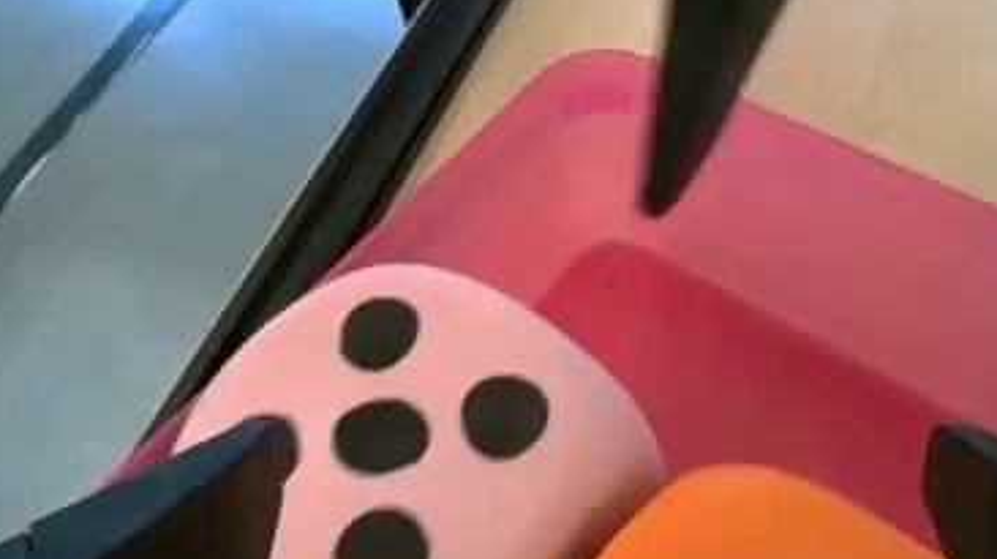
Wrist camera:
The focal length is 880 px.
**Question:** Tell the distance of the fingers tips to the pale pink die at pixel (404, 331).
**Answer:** about 0.066 m

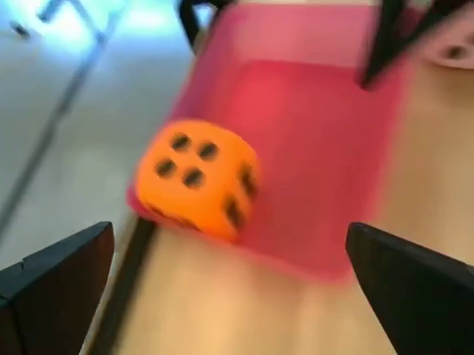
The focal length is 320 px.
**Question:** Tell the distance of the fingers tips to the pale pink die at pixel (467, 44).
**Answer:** about 0.306 m

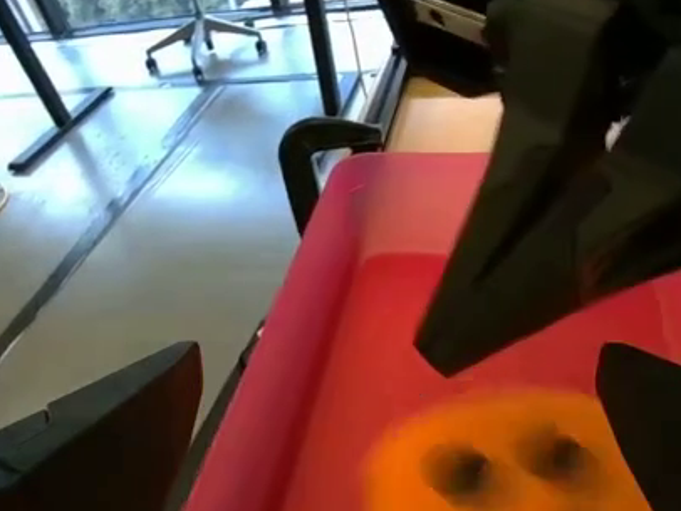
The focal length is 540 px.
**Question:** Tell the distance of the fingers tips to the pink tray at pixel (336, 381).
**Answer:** about 0.172 m

